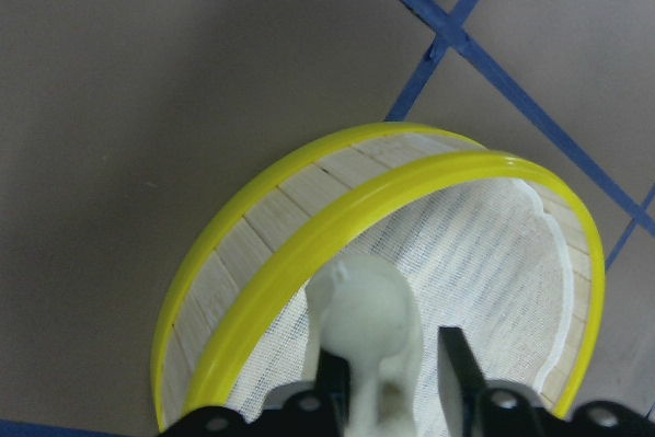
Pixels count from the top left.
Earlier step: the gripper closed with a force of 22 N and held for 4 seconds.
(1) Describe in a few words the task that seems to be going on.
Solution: moving a white object into or out of a round basket
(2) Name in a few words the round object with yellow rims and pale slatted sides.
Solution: a round, steamer-like basket
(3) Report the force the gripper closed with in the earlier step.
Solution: The gripper closed with a force of 22 N.
(4) The gripper tips — how far from the spot near (x=362, y=323) in millimeters? No need to be exact. Answer in JSON.
Solution: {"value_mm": 21}
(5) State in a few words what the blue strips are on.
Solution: on the grey-brown surface
